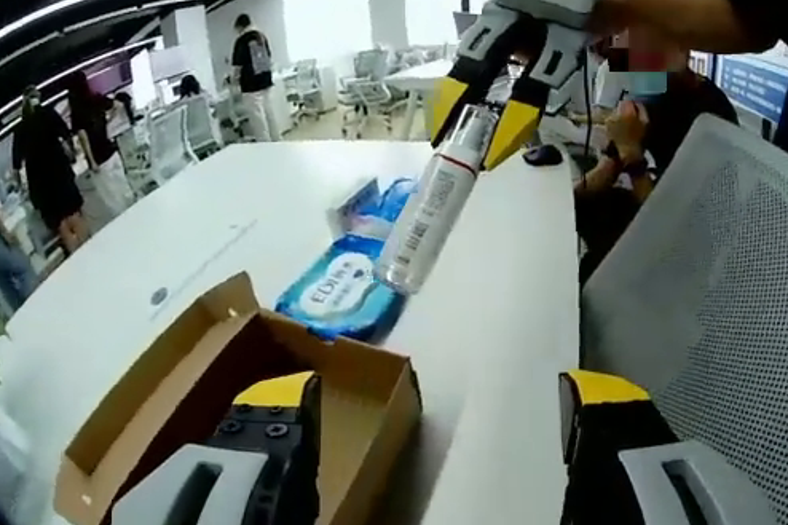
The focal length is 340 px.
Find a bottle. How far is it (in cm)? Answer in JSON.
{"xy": [415, 243], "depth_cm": 18.7}
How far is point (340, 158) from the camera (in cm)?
83.1
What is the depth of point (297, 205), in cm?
62.6
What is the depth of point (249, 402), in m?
0.08
